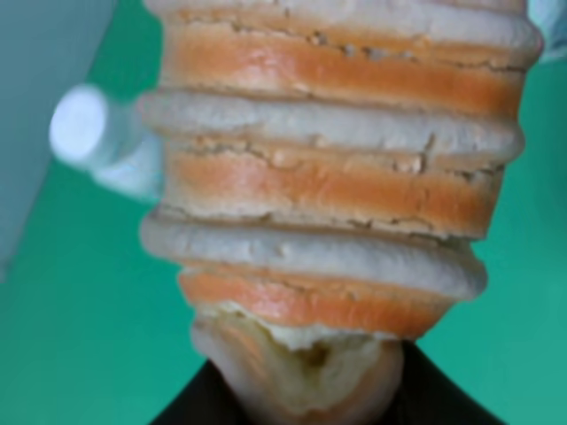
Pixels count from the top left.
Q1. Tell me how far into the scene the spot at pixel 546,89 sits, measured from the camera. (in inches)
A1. 13.8 inches.

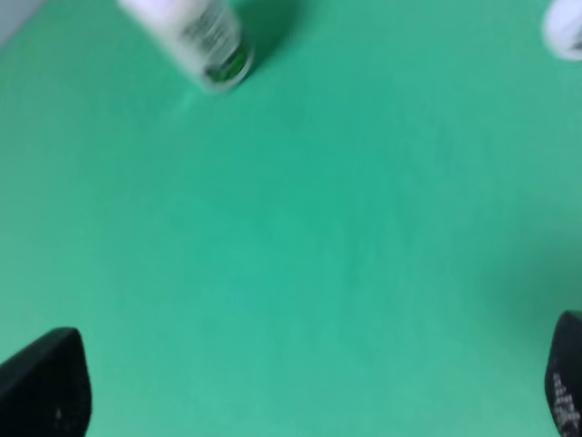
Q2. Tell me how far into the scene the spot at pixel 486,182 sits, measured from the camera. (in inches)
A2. 15.5 inches.

